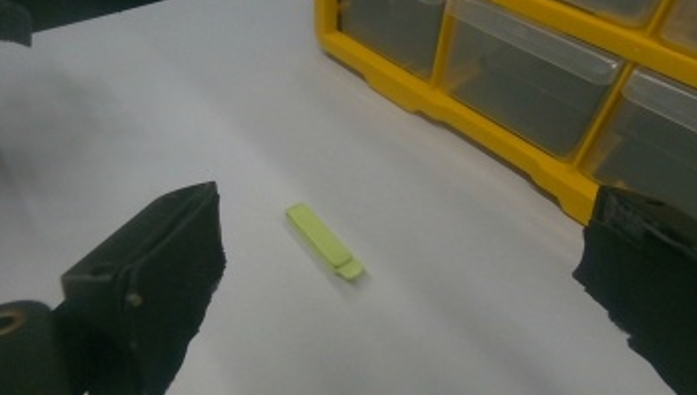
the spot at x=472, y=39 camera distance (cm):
29.4
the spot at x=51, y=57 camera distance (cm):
40.4
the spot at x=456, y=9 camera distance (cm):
28.0
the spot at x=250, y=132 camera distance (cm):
34.1
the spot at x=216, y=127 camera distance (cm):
34.2
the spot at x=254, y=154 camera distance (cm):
32.3
